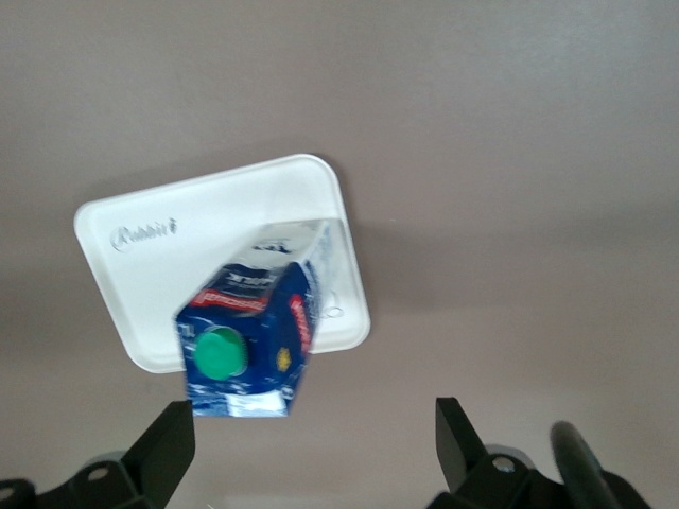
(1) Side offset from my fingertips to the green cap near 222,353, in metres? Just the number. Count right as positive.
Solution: -0.062
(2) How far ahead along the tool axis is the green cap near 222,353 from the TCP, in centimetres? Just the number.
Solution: 8.7
